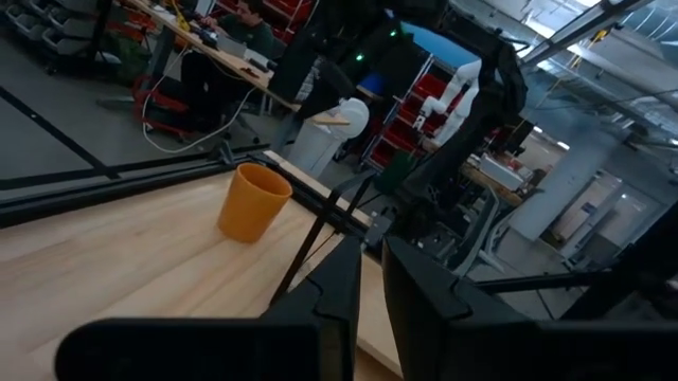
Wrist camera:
### How far off are the gripper fingertips from the orange mug in centimeters? Leave out the unit.
39.7

